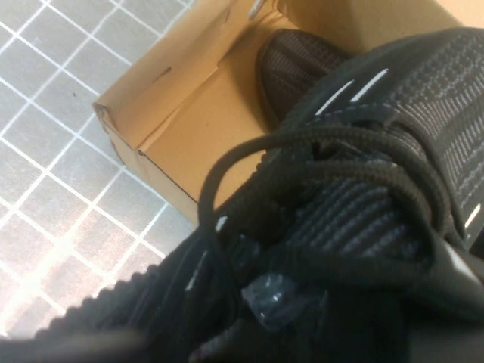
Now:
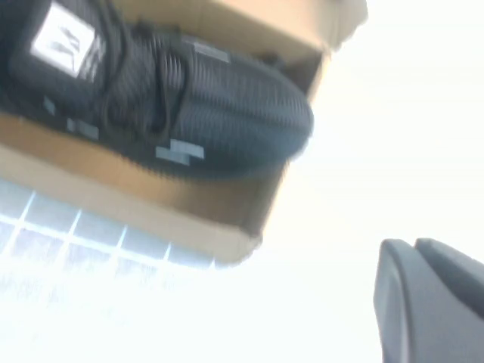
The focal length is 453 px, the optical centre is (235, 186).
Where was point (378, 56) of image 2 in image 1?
out of view
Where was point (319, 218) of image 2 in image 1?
out of view
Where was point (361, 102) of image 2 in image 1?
out of view
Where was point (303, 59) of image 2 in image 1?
out of view
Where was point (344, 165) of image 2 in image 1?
out of view
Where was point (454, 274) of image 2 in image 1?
on the gripper
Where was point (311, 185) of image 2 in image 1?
out of view
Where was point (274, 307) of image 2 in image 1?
out of view
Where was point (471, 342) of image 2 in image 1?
on the gripper
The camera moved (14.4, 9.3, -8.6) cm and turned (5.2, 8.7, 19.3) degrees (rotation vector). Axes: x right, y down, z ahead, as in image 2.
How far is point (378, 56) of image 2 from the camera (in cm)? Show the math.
Match in image 1: out of view, so can't triangulate
Estimated depth ≈ 60.7 cm
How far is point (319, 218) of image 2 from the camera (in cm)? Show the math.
Match in image 1: out of view, so can't triangulate
Estimated depth ≈ 50.7 cm
